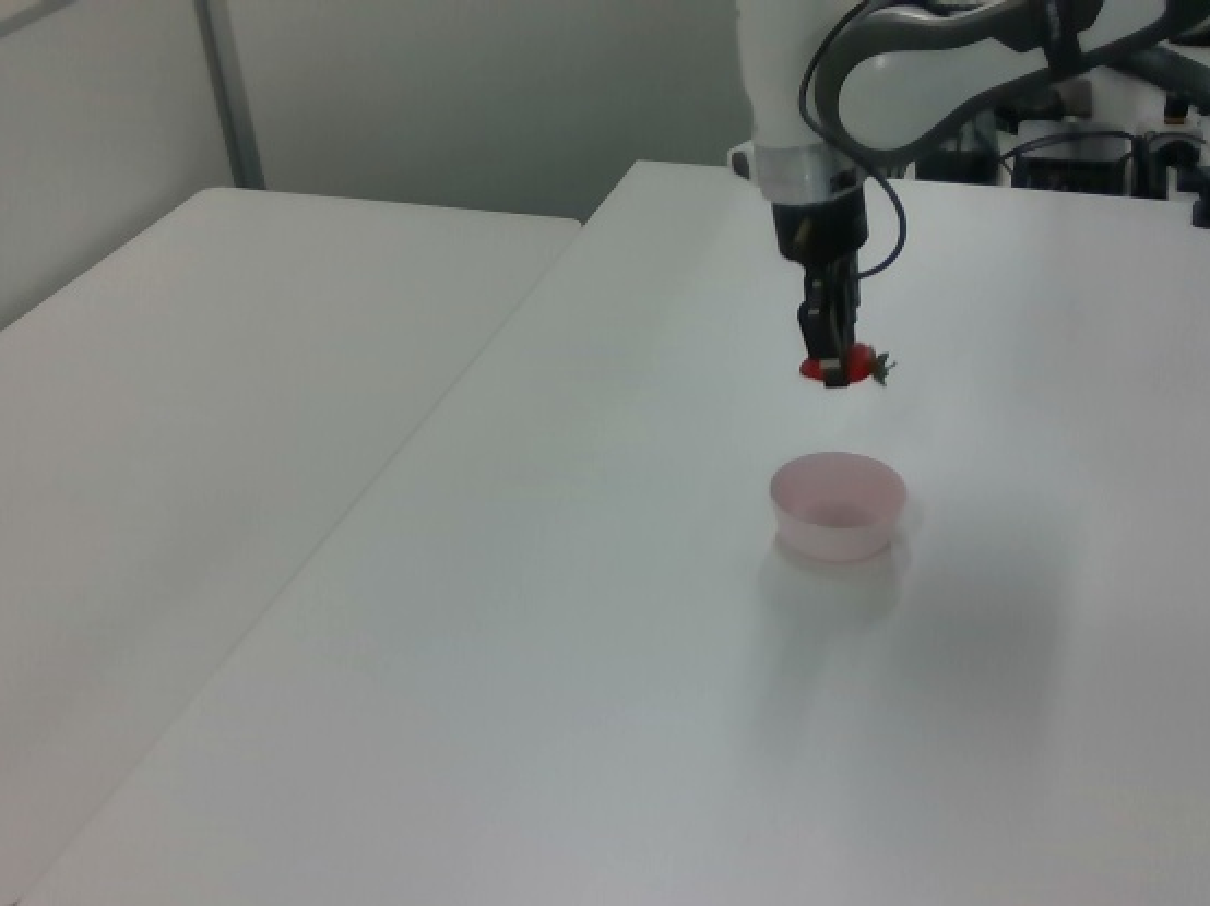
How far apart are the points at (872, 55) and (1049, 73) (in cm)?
11.4
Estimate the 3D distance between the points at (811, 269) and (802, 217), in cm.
4.5
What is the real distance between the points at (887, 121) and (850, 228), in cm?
17.6
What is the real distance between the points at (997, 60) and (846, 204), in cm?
20.8
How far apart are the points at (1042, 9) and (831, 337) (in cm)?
31.6
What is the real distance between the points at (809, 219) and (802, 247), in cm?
2.3
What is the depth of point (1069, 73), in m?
0.868
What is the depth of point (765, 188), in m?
1.075
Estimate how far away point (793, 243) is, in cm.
108.8
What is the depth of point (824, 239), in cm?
107.4
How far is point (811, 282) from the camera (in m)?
1.099
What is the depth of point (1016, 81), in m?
0.877
